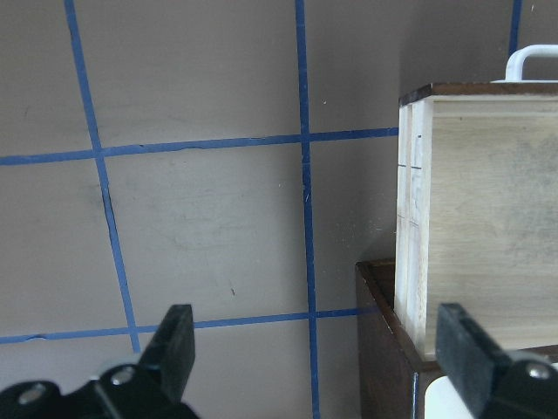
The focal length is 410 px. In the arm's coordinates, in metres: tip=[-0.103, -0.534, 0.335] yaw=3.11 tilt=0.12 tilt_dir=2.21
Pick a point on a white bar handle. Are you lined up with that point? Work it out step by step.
White bar handle: pixel (543, 51)
Spot straight below the gripper: (281, 159)
Offset right in the image ≈ 0.213 m
Offset up in the image ≈ 0.105 m
Image right, in the arm's axes = (cos(yaw), sin(yaw)) = (cos(3.11), sin(3.11)) = (-1.000, 0.032)
Image up, in the arm's axes = (-sin(yaw), cos(yaw)) = (-0.032, -1.000)
Move = offset right * image right + offset up * image up = 0.213 * (-1.000, 0.032) + 0.105 * (-0.032, -1.000) = (-0.216, -0.098) m
New position = tip + move = (-0.103, -0.534) + (-0.216, -0.098) = (-0.319, -0.632) m
Distance to move = sqrt((-0.216)^2 + (-0.098)^2) = 0.237 m
Lined up (within 0.02 m)? 0.237 >= 0.02, so no
